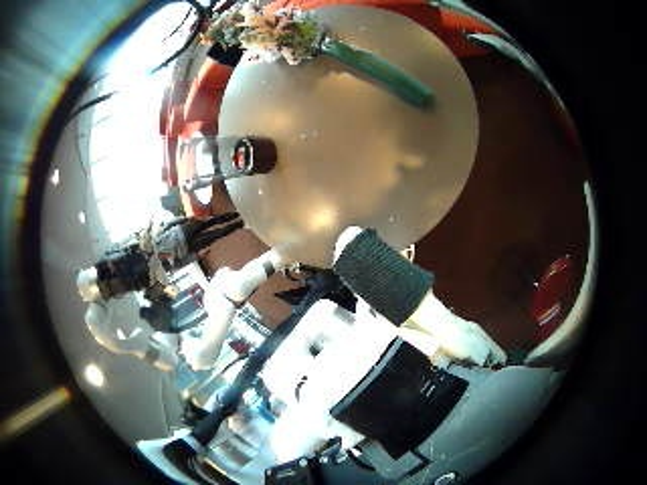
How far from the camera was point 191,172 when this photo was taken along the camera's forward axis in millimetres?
249

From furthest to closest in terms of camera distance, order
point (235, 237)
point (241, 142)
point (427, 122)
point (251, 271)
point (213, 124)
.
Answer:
point (235, 237) > point (213, 124) > point (251, 271) > point (241, 142) > point (427, 122)

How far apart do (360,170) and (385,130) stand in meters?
0.101

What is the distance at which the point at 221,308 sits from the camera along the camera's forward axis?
44.9cm

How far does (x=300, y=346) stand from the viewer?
0.226 meters

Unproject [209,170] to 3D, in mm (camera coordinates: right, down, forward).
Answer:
(-250, -155, 283)

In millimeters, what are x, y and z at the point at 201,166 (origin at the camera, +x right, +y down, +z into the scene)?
(-258, -158, 262)

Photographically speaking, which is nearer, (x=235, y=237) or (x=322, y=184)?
(x=322, y=184)

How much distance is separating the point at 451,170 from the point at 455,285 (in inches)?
46.96

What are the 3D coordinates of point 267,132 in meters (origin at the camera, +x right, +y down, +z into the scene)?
(-0.158, -0.328, 0.399)

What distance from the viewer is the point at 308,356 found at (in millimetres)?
214

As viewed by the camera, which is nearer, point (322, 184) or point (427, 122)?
point (427, 122)

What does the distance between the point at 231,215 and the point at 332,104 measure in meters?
1.926

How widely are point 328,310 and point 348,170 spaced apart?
30.1 centimetres

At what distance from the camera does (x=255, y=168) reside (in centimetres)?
38.7

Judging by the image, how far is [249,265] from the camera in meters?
0.553

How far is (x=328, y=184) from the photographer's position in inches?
14.55

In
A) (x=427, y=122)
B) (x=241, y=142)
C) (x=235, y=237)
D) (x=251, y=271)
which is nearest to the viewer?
(x=427, y=122)

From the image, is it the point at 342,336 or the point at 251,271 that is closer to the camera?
the point at 342,336

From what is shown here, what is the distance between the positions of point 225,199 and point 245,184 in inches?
82.63

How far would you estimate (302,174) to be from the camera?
398mm

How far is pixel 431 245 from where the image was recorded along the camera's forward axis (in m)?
0.932

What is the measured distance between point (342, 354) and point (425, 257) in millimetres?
1086
